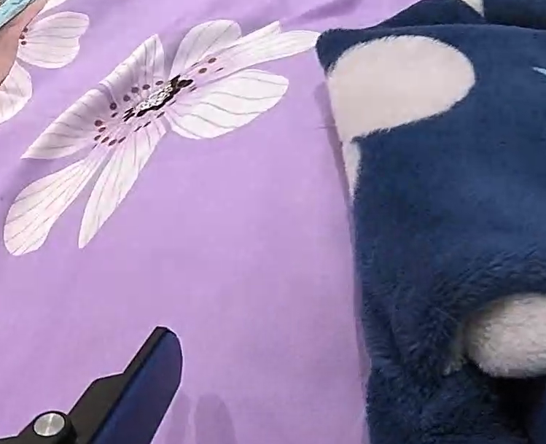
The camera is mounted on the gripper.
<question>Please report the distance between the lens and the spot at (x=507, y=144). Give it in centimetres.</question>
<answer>around 11.5 centimetres</answer>
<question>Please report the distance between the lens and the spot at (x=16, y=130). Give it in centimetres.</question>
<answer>around 32.9 centimetres</answer>
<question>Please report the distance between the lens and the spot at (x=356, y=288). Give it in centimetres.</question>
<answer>around 13.6 centimetres</answer>
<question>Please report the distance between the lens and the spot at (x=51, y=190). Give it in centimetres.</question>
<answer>around 25.8 centimetres</answer>
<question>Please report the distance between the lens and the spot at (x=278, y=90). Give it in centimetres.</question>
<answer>around 22.9 centimetres</answer>
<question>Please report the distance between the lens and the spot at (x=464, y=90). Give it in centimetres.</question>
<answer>around 13.6 centimetres</answer>
